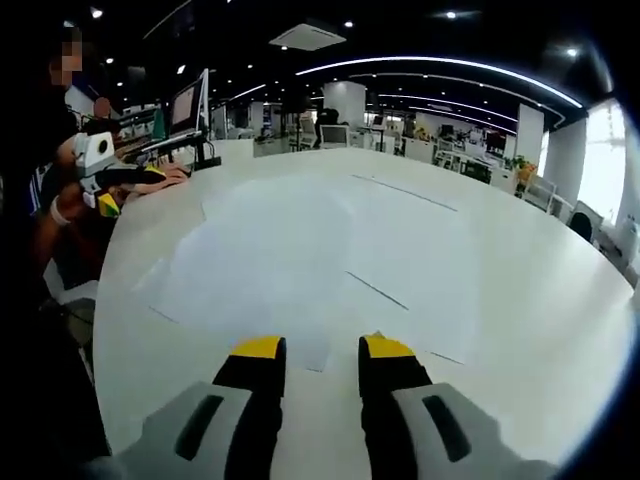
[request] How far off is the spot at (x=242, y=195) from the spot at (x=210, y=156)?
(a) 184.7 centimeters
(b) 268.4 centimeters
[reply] a
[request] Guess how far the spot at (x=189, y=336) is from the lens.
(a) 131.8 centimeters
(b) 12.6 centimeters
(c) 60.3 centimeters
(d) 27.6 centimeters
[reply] b
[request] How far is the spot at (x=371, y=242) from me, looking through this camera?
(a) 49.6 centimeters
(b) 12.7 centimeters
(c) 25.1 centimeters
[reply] c
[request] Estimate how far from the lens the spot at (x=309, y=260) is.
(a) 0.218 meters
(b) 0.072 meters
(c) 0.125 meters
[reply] a
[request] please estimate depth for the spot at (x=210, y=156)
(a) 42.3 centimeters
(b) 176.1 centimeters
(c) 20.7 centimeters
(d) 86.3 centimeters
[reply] b
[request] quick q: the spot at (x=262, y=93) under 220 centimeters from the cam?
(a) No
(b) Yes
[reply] a
